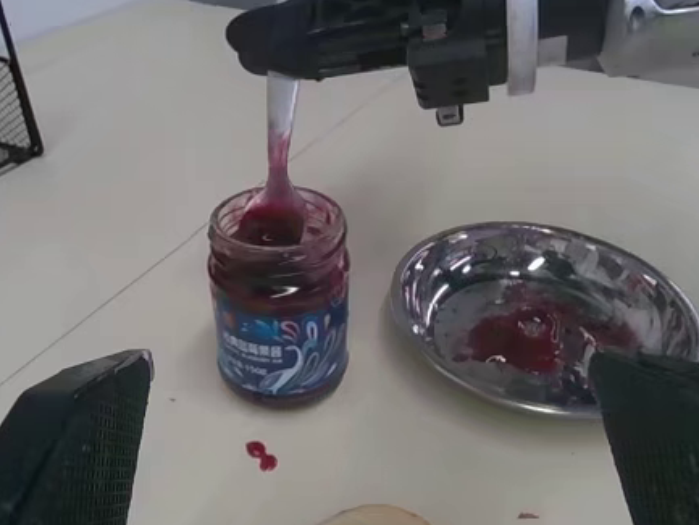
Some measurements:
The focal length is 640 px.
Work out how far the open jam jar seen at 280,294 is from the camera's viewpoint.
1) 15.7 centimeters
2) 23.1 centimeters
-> 2) 23.1 centimeters
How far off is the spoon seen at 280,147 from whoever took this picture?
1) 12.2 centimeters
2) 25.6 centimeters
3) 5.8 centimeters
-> 2) 25.6 centimeters
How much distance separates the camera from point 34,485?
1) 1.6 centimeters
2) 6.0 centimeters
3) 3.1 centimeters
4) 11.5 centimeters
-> 2) 6.0 centimeters
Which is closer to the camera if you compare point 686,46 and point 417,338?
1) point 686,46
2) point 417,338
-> 1) point 686,46
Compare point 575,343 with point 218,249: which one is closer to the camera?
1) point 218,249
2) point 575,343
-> 1) point 218,249
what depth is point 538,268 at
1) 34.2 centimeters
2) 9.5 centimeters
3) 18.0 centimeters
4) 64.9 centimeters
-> 1) 34.2 centimeters
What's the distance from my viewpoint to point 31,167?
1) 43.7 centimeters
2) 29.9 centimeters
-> 1) 43.7 centimeters
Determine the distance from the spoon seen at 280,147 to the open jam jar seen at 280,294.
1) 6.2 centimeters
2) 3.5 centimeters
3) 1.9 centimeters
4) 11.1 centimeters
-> 1) 6.2 centimeters
